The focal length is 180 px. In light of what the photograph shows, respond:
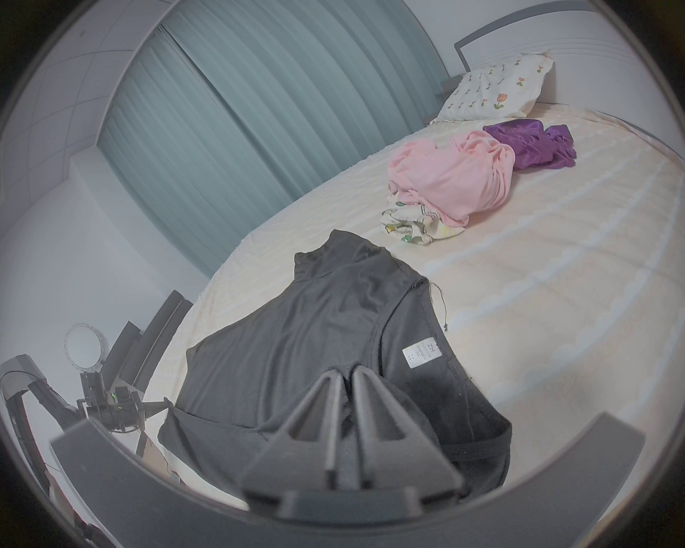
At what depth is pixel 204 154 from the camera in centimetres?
124.4

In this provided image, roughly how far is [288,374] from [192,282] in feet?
8.529

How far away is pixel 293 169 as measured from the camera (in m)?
1.388

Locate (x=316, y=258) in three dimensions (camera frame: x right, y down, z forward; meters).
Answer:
(-0.052, -0.035, 0.379)

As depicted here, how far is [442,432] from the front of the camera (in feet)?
0.328

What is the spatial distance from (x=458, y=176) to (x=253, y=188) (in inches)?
68.36

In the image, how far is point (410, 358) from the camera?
159mm

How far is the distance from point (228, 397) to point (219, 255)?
7.348 ft

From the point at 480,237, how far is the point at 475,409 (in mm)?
199

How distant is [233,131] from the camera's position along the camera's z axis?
114.9cm

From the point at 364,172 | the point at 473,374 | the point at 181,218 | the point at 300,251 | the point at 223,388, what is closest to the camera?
the point at 473,374

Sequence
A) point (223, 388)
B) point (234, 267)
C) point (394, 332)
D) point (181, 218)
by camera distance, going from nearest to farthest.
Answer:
point (394, 332)
point (223, 388)
point (234, 267)
point (181, 218)

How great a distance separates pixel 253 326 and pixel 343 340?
0.221 meters

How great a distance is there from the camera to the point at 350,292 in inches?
10.16

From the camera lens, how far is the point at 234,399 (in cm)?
23.1

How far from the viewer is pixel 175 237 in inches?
71.21

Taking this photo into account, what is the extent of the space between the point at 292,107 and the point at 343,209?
48.64 inches

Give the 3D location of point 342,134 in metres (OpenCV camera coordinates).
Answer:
(0.007, -1.071, 1.201)

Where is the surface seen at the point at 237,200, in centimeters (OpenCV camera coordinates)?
(-99.9, -71.2, 156.0)

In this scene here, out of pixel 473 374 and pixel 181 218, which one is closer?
pixel 473 374

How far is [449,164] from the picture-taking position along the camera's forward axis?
20.0cm

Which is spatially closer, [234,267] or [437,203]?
[437,203]
